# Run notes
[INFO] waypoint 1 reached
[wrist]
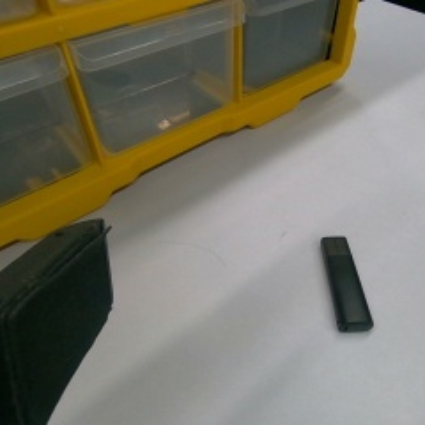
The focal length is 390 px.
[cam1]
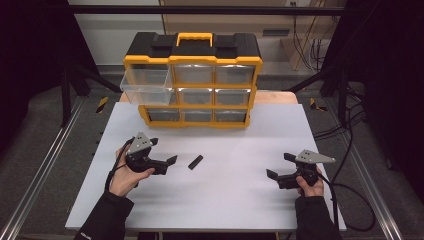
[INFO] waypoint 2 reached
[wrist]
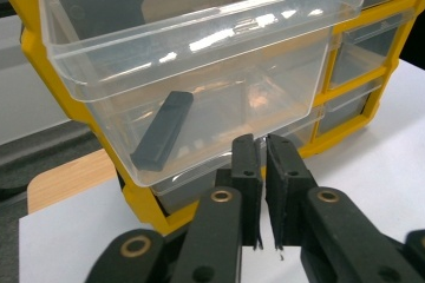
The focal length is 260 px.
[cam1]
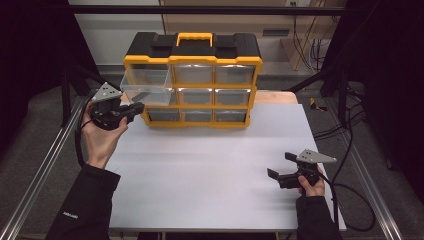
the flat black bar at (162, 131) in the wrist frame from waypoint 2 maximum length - 0.045 m.
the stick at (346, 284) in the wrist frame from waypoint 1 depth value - 0.214 m.
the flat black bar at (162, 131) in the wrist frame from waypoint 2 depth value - 0.119 m.
